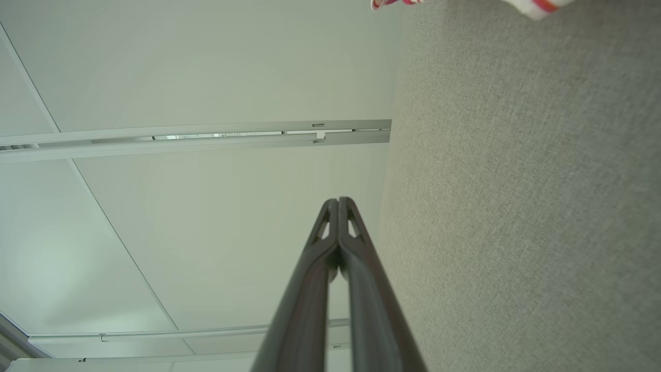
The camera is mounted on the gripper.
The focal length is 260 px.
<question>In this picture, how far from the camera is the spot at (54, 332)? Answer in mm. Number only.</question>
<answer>1053</answer>
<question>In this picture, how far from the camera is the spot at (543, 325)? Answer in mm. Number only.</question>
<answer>145</answer>
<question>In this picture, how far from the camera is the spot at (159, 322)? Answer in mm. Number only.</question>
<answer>1061</answer>
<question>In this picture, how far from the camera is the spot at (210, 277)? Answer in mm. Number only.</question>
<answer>971</answer>
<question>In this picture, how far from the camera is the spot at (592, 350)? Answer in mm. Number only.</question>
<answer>118</answer>
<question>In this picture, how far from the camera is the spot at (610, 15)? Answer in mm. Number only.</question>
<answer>100</answer>
